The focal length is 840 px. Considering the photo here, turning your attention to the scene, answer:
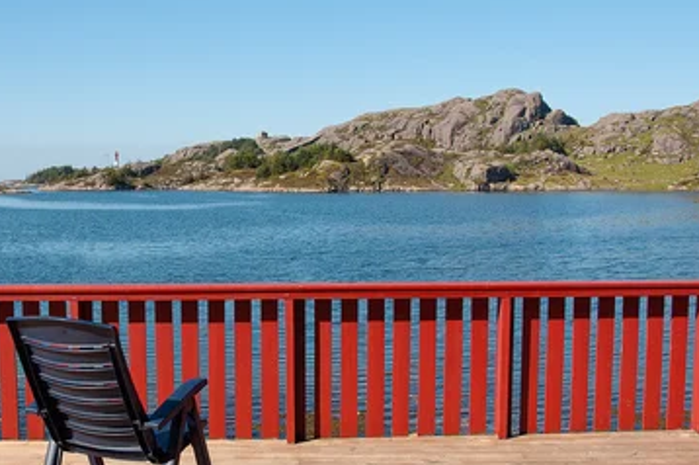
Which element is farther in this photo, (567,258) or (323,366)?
(567,258)

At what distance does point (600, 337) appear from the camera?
615cm

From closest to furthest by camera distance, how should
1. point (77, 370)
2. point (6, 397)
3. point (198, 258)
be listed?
point (77, 370) → point (6, 397) → point (198, 258)

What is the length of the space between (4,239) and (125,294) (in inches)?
2103

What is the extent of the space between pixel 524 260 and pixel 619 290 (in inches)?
1392

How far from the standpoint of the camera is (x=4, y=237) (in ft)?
185

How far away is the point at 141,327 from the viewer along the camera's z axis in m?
5.93

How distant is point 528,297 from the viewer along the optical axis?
19.6 ft

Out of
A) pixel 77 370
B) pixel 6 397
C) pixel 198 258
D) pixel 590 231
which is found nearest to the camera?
pixel 77 370

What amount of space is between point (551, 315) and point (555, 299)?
118 millimetres

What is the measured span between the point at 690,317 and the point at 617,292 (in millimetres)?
805

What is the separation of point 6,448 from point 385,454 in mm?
2560

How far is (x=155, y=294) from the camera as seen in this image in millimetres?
5631

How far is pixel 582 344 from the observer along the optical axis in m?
6.36

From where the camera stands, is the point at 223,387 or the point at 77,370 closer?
the point at 77,370

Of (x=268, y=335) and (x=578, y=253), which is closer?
(x=268, y=335)

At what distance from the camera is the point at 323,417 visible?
19.7 feet

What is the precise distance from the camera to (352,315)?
5828 millimetres

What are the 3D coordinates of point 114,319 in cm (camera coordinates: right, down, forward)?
(-163, 60, 570)

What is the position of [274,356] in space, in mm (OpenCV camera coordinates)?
(-532, 878, 5895)

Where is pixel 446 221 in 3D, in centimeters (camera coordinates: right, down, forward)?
(848, -89, 7620)

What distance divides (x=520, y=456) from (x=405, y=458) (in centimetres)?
76

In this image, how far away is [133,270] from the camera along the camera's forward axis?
35817mm
